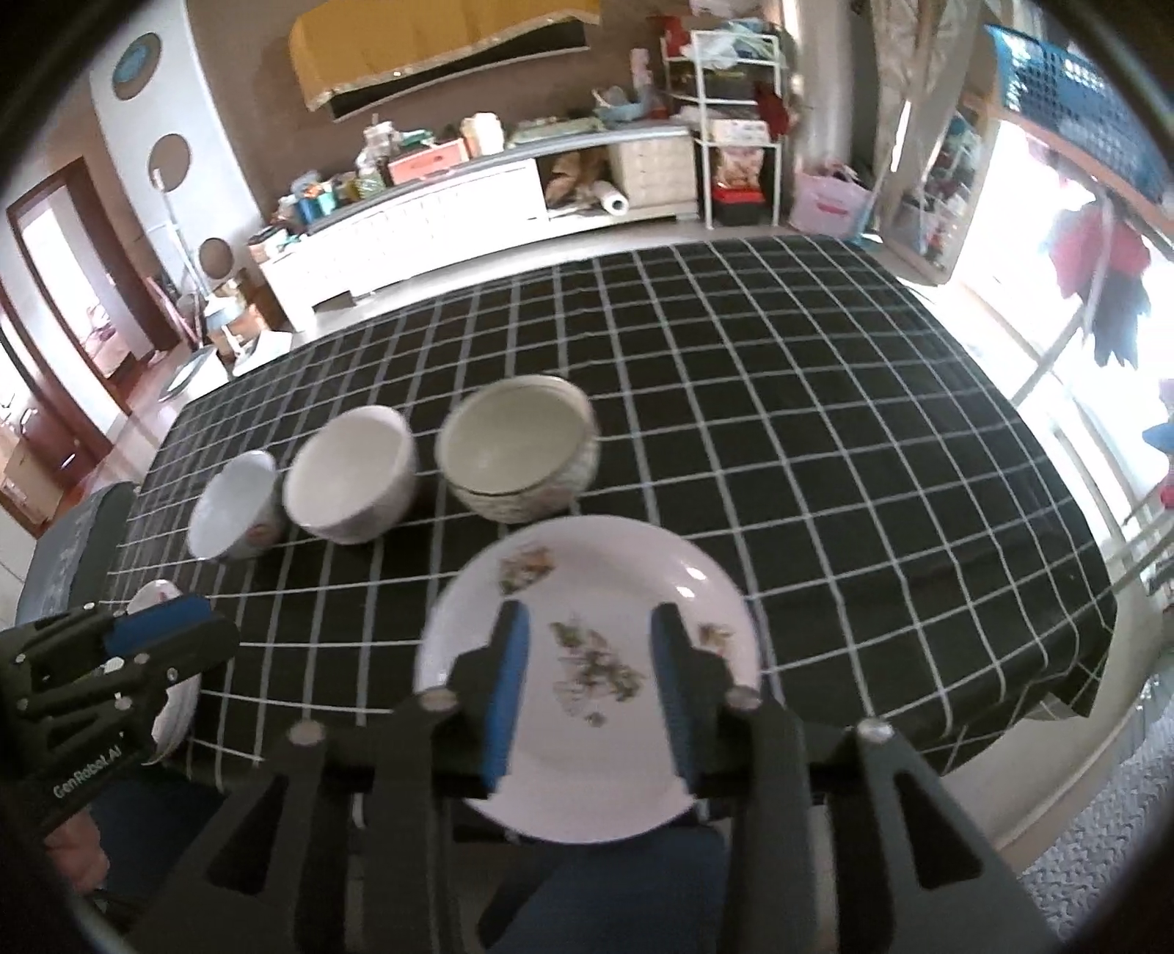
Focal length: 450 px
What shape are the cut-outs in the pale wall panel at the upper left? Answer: round
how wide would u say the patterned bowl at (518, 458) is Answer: Roughly 10.1 cm.
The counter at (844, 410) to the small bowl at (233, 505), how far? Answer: They're about 55.4 cm apart.
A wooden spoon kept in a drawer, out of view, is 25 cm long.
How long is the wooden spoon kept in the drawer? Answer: The wooden spoon is 25 cm long.
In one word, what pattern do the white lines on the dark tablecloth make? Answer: grid
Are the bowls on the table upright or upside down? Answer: The bowls are upright, with their openings facing up.
